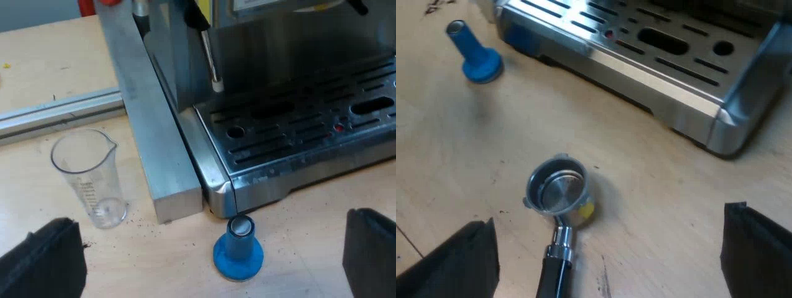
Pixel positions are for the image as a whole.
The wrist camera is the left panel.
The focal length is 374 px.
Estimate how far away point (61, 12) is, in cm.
81.0
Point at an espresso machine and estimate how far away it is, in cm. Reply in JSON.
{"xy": [297, 139], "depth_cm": 40.4}
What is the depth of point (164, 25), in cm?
38.8
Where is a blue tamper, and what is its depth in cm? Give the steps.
Pixel: (238, 253)
Endpoints: (213, 256), (259, 241)
Apparent size = √((259 − 213)² + (256 − 241)²) = 48 px
Physical size ≈ 4.8 cm
Depth = focal length × physical size ÷ apparent size = 374 × 4.8 ÷ 48 = 37.4 cm
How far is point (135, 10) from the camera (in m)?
0.581
